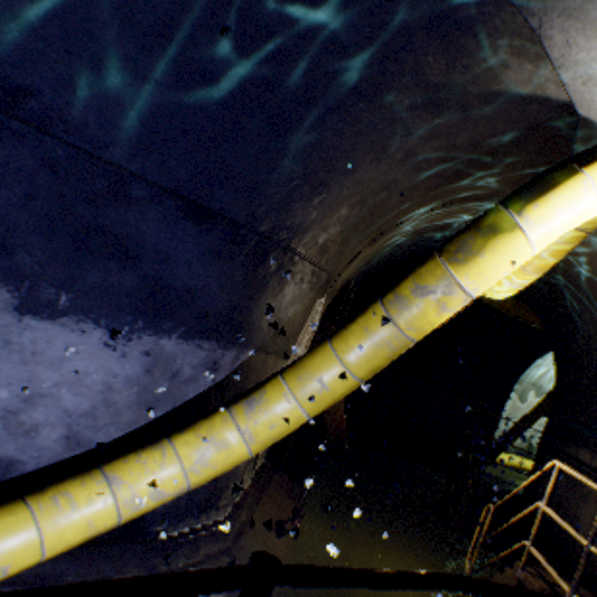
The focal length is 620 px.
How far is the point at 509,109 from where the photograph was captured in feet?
14.9

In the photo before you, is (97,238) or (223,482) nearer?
(97,238)

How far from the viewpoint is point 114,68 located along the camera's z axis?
142 inches

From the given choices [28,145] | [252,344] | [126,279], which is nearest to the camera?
[28,145]

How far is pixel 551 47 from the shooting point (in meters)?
3.61

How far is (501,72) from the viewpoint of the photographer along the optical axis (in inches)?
162

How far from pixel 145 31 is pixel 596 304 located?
7.55 metres

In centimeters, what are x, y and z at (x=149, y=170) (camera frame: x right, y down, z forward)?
(-95, -82, 404)

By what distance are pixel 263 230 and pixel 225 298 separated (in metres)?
0.59

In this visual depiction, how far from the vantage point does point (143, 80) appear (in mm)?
3732

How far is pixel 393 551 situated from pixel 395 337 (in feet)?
19.3

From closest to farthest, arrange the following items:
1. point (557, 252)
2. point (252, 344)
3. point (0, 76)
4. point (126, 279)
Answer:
1. point (0, 76)
2. point (126, 279)
3. point (252, 344)
4. point (557, 252)

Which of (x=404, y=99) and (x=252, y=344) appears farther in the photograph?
(x=252, y=344)

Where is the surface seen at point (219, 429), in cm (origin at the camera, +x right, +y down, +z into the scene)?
(-54, 90, 424)

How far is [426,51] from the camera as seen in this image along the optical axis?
3938 mm

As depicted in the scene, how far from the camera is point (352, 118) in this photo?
4379 mm

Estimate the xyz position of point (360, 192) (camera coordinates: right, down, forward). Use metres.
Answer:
(0.52, -0.88, 5.14)

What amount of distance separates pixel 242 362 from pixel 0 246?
2091mm

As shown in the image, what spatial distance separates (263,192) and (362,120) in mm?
868

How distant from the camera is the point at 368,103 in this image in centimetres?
429

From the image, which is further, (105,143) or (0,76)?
(105,143)

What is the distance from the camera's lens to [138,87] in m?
3.75

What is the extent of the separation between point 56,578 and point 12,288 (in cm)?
202
